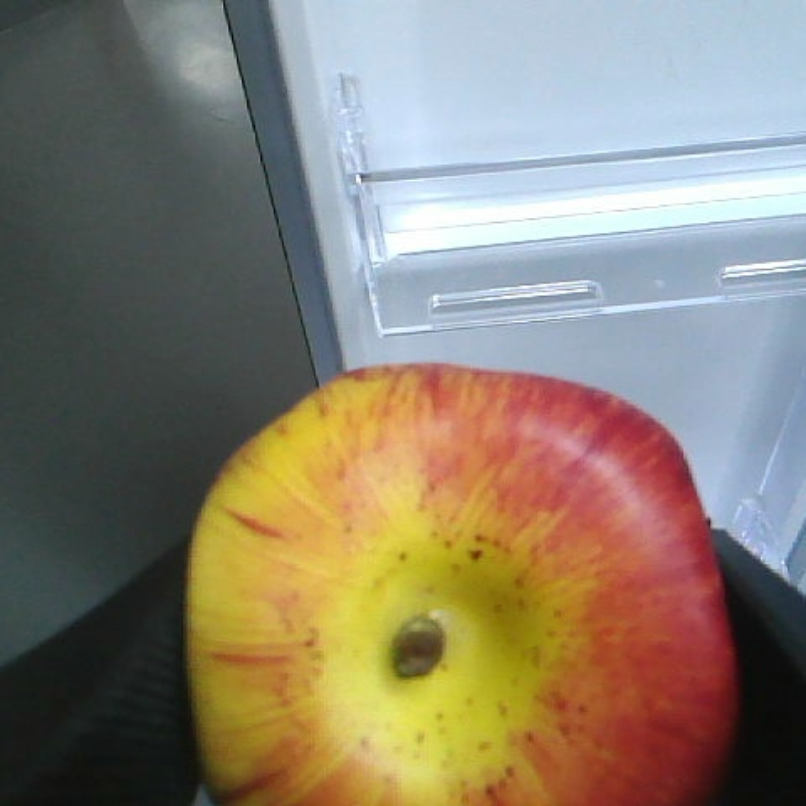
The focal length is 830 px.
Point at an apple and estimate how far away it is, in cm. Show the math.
Location: (457, 591)
Edge pixels: (188, 585), (721, 585)
Apparent size = 721 - 188 = 533 px
Actual size ~ 5.8 cm
Depth = focal length * actual size / apparent size = 830 * 5.8 / 533 = 9.0 cm
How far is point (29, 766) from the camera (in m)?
0.06
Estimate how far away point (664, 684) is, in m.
0.09
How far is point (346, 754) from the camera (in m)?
0.07
